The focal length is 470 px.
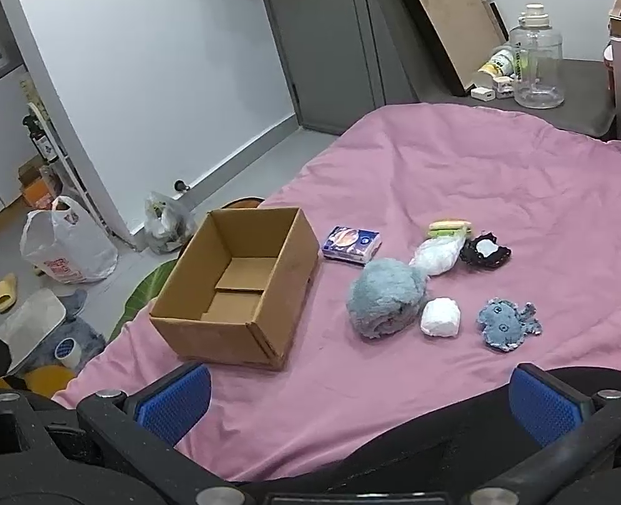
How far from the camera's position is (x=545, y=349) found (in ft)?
1.469

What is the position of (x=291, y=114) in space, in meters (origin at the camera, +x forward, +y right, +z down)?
(2.054, -0.093, -0.623)

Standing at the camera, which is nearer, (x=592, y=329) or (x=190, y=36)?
(x=592, y=329)

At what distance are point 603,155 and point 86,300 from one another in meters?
1.616

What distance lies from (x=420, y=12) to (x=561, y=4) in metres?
0.438

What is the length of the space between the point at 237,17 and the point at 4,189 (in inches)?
65.21

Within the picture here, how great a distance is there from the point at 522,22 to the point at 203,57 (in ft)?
3.933

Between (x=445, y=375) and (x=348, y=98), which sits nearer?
(x=445, y=375)

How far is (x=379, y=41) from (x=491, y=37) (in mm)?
488

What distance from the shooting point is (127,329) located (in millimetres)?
676

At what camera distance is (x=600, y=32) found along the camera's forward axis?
3.164ft

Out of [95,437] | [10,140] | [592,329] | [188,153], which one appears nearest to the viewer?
[95,437]

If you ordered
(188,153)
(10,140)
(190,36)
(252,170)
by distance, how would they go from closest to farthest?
(190,36) → (188,153) → (252,170) → (10,140)

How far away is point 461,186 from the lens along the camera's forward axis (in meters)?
0.709

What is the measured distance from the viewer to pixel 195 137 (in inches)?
67.99

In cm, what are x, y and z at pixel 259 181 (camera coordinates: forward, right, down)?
(183.1, -20.4, -28.0)

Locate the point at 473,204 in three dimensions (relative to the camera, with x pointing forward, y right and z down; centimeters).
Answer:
(67.1, 24.5, -7.3)

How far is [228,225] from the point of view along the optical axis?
0.685 metres

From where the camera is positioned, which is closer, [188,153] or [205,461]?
[205,461]

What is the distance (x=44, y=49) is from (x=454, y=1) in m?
1.215

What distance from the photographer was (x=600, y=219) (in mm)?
561

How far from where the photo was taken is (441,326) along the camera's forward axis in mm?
496

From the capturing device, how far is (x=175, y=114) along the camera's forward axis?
162.8 centimetres
